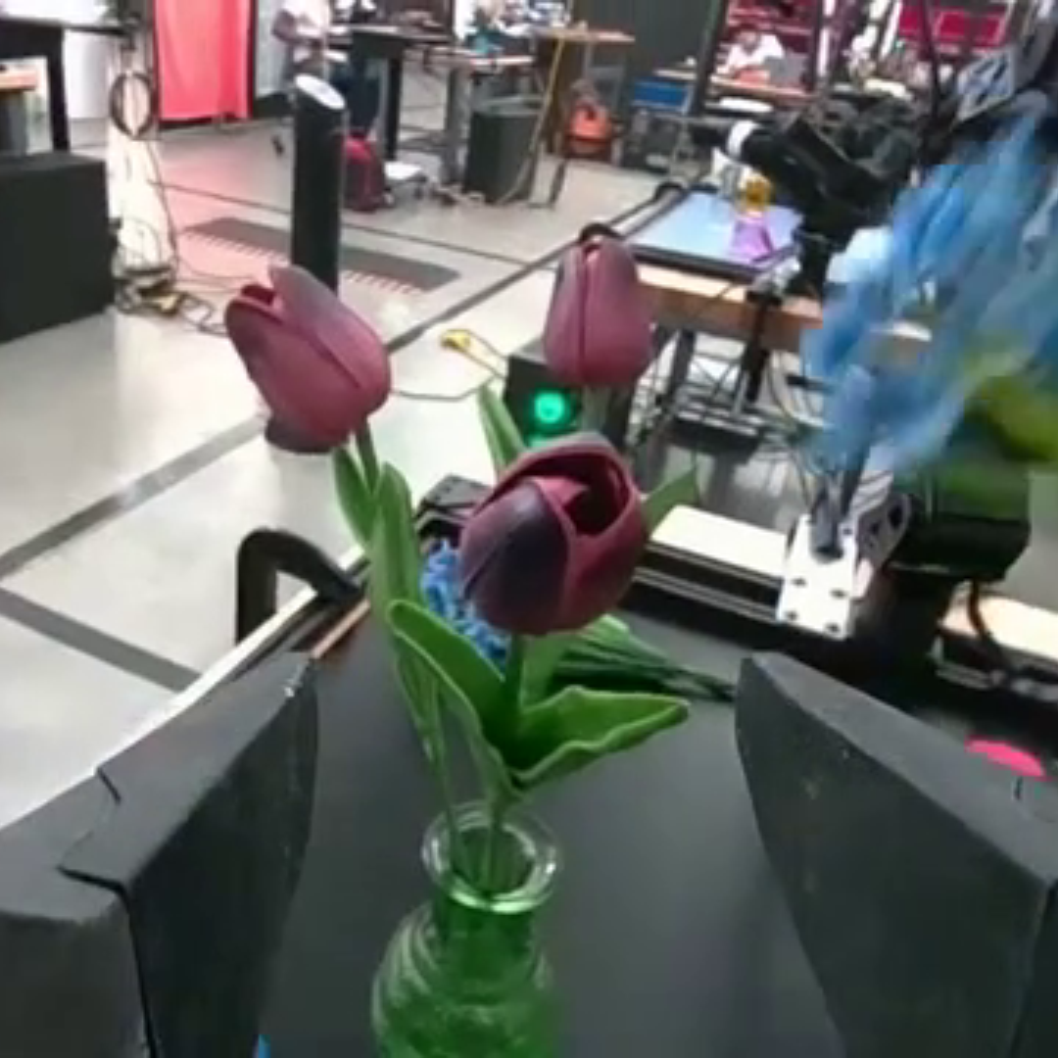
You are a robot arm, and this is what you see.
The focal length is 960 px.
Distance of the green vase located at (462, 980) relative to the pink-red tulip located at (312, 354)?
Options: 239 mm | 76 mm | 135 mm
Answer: 239 mm
